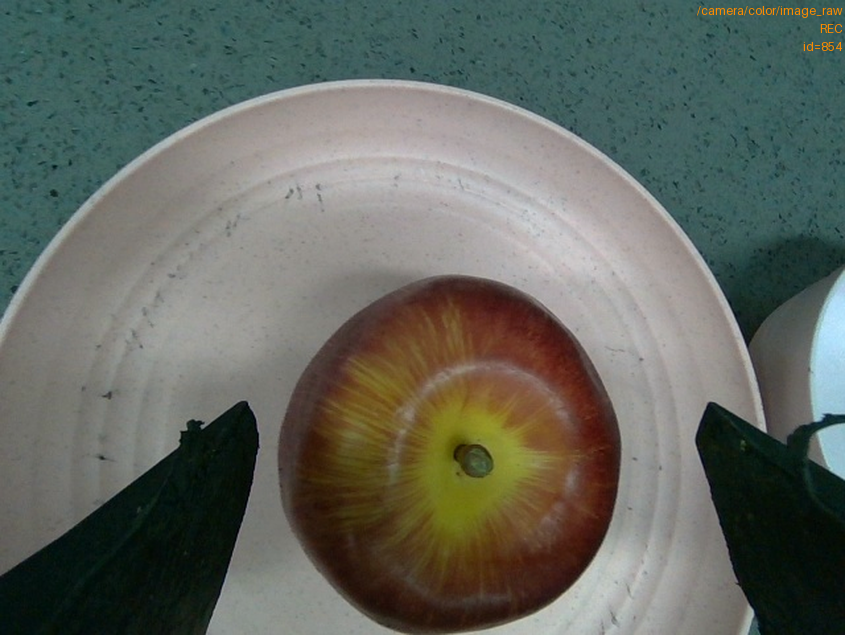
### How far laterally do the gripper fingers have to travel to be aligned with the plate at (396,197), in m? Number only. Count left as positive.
+0.019

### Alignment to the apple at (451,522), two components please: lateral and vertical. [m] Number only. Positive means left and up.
+0.005, -0.015

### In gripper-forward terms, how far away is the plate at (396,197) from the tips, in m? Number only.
0.098

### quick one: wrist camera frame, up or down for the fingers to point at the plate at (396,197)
up

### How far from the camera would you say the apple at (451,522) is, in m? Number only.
0.100

